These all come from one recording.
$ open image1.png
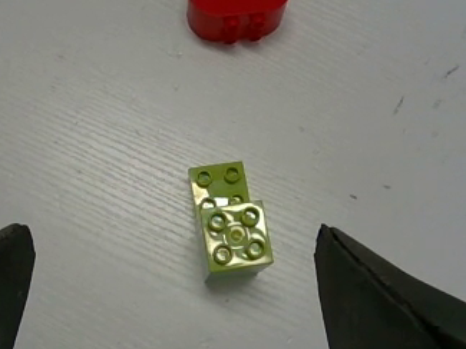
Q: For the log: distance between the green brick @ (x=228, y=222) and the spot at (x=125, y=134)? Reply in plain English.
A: Straight-line distance, the green brick @ (x=228, y=222) to the spot at (x=125, y=134): 0.103 meters.
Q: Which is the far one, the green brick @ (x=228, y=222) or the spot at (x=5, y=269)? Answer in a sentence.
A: Of the green brick @ (x=228, y=222) and the spot at (x=5, y=269), the camera is farther from the green brick @ (x=228, y=222).
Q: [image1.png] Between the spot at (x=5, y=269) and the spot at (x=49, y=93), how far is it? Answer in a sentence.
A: The spot at (x=49, y=93) and the spot at (x=5, y=269) are 0.236 meters apart.
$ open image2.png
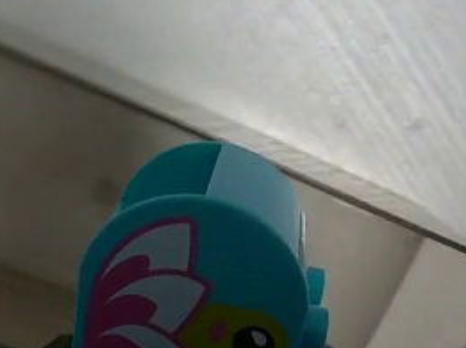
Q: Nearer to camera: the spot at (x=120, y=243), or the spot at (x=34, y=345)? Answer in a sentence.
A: Looking at the spot at (x=120, y=243) and the spot at (x=34, y=345), the camera sits closer to the spot at (x=120, y=243).
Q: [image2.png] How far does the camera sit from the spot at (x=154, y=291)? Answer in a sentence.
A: Looking through the camera, the spot at (x=154, y=291) is about 0.115 meters away.
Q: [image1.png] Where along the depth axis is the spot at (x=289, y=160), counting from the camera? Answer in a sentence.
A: The distance between the lens and the spot at (x=289, y=160) is 0.347 meters.
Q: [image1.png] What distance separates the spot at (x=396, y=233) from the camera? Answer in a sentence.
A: From the lens, the spot at (x=396, y=233) is about 0.341 meters away.
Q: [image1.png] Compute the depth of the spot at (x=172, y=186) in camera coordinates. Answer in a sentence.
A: In camera coordinates, the spot at (x=172, y=186) has a depth of 0.335 meters.
